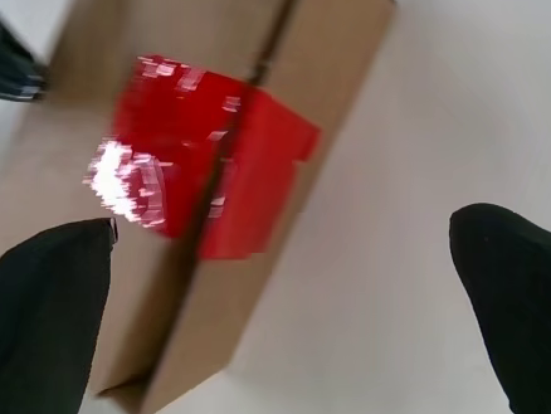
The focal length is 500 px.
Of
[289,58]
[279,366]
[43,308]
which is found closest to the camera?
[43,308]

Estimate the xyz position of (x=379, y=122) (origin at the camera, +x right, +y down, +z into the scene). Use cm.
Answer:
(3.4, -2.8, 16.5)

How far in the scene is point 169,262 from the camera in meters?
0.13

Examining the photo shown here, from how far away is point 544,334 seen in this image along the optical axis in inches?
2.81

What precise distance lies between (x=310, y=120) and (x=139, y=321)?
77mm

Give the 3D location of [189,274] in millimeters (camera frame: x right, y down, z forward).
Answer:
(-24, 19, 139)

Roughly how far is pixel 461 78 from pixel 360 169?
42mm

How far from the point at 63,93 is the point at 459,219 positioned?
13.5cm

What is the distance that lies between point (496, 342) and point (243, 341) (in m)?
0.11

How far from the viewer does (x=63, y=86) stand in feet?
0.55

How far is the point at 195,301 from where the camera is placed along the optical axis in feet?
0.46

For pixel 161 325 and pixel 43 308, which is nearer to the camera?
pixel 43 308

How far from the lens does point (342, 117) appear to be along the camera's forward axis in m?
0.17

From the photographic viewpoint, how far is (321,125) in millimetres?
159

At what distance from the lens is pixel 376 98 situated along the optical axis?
167mm

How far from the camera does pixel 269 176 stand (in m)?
0.15

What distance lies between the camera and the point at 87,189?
0.15m

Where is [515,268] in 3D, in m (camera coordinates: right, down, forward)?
(0.038, 0.010, 0.079)

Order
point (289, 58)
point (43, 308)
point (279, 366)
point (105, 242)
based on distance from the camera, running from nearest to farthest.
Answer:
point (43, 308) < point (105, 242) < point (289, 58) < point (279, 366)

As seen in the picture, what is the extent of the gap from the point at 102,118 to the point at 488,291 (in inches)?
4.79

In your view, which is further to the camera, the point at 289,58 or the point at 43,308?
the point at 289,58

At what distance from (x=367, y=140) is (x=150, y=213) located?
0.08 m

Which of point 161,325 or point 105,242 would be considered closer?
point 105,242
